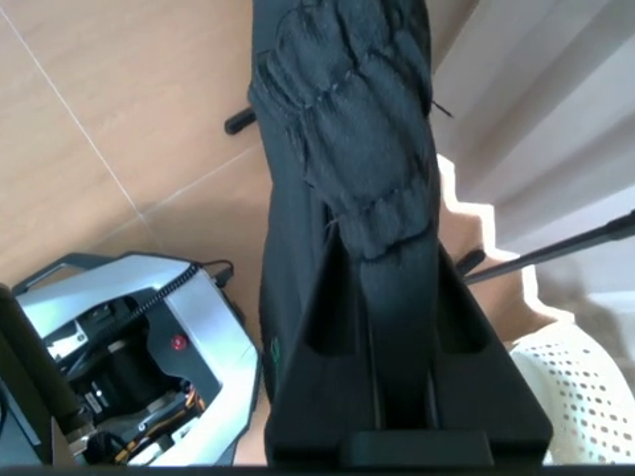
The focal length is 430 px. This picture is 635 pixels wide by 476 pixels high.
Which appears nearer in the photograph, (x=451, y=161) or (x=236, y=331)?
(x=236, y=331)

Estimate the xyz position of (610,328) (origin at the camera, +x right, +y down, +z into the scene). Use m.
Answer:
(0.803, 0.249, 1.091)

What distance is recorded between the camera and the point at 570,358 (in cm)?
108.5

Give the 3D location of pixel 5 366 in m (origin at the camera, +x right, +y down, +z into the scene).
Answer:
(-0.222, 0.092, 0.314)

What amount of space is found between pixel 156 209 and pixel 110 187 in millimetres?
142

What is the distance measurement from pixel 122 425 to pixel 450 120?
42.91 inches

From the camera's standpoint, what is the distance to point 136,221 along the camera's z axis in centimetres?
123.3

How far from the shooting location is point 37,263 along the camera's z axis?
3.819 ft

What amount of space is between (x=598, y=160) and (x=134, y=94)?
126.9 centimetres

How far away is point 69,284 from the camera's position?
0.916 meters

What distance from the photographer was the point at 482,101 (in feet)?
3.408

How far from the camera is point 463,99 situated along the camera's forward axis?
1084mm

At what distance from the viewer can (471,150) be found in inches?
47.07

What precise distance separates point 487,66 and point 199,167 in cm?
84.2

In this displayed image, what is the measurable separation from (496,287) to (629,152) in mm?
672

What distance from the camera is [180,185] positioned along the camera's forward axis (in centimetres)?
127.6

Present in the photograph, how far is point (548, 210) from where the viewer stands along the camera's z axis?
3.437 feet

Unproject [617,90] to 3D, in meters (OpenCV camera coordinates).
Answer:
(0.539, -0.266, 0.715)

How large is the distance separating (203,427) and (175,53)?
1113 mm
